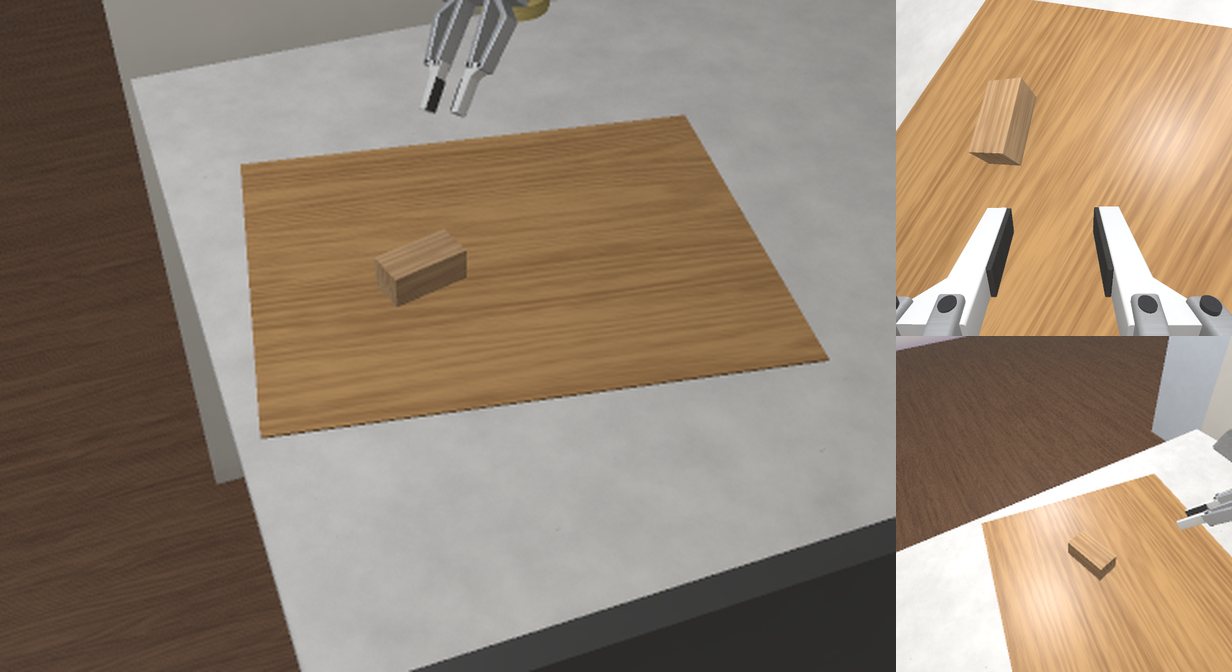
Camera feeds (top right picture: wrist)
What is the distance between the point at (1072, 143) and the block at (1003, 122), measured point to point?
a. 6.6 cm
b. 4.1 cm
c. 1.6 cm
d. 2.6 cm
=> a.
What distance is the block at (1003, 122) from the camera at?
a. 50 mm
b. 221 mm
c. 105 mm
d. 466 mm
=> b.
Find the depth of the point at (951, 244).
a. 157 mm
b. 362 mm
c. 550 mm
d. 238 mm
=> d.
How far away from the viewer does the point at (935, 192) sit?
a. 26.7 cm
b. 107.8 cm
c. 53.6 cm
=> a.
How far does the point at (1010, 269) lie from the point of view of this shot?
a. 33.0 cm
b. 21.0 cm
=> b.
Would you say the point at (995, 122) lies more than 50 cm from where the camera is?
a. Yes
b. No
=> b.
